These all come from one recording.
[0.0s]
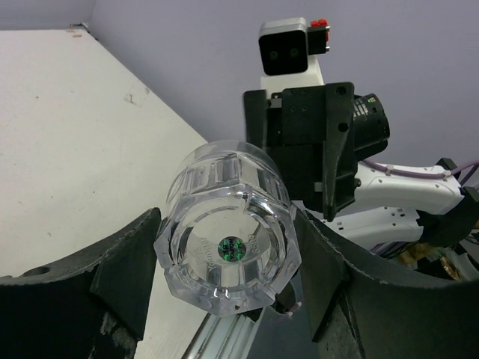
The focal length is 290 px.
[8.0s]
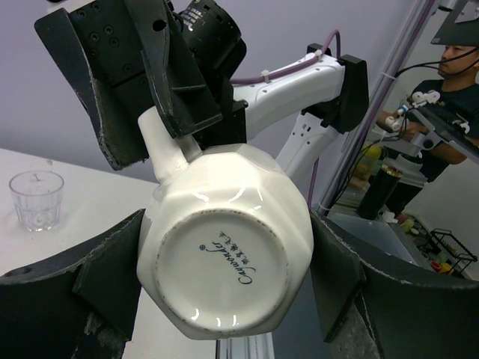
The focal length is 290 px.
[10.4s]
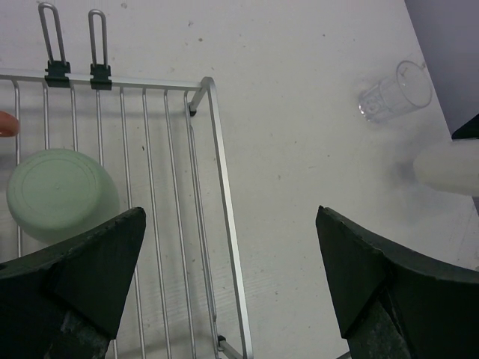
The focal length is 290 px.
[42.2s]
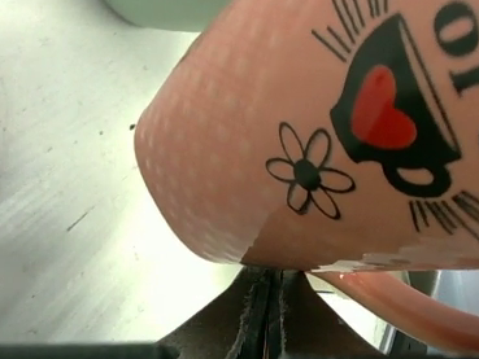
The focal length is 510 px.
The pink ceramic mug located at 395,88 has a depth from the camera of 5.9 centimeters.
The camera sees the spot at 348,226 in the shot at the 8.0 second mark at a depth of 85.2 centimeters.
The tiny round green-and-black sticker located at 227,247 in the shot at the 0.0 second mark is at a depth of 13.6 centimeters.
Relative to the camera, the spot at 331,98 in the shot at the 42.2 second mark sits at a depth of 6.7 centimeters.
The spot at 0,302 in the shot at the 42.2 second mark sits 15.1 centimeters from the camera.
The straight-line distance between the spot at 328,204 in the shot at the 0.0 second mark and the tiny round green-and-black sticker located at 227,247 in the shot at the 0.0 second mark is 10.4 centimeters.
